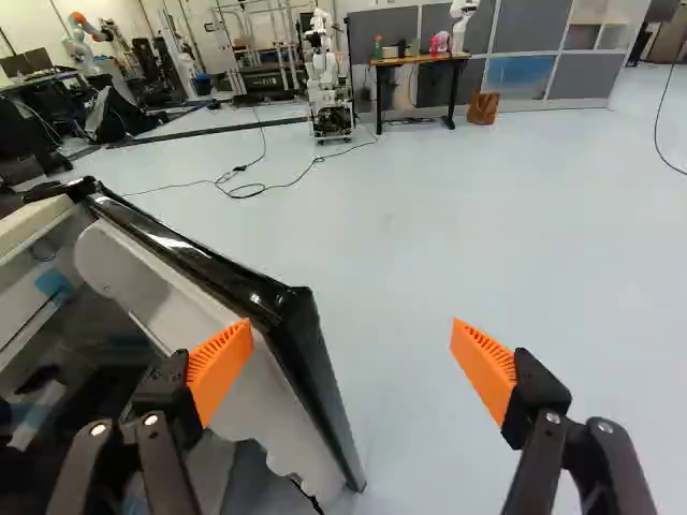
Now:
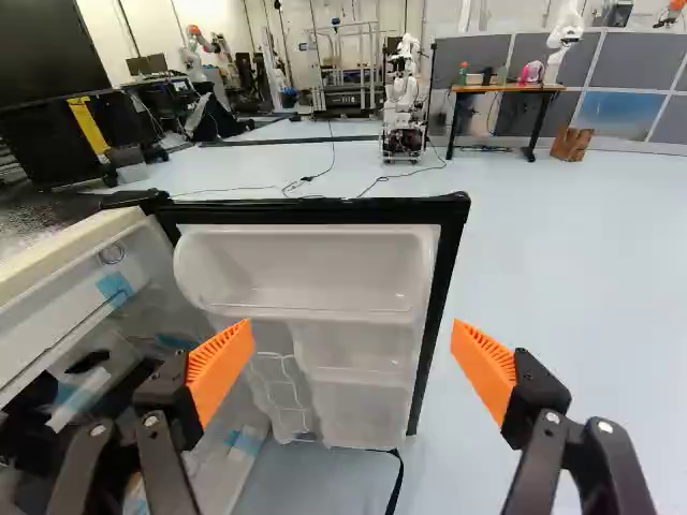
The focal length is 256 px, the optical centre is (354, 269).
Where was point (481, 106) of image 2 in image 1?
[400, 79]
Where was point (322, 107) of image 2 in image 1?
[242, 91]
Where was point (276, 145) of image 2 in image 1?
[198, 137]
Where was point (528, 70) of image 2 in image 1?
[437, 40]
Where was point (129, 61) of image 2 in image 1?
[3, 61]
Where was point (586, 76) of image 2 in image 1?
[488, 43]
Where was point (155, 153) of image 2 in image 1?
[55, 163]
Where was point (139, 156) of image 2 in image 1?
[36, 168]
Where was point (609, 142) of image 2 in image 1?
[514, 103]
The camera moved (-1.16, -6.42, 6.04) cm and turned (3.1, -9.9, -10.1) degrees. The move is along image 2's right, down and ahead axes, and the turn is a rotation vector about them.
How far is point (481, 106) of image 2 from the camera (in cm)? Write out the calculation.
Same point in image 1: (400, 79)
Lens distortion: small
With the camera's turn undone = (400, 79) rotated by (-3.1, 9.9, 10.1) degrees = (478, 104)
Shift in x = 478 - 481 = -3 px, too small to triangulate
Depth by eye ≈ 316.5 cm
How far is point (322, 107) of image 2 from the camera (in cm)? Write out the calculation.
Same point in image 1: (242, 91)
Lens distortion: small
With the camera's turn undone = (242, 91) rotated by (-3.1, 9.9, 10.1) degrees = (323, 107)
Shift in x = 323 - 322 = 1 px, too small to triangulate
Depth by eye ≈ 570.4 cm
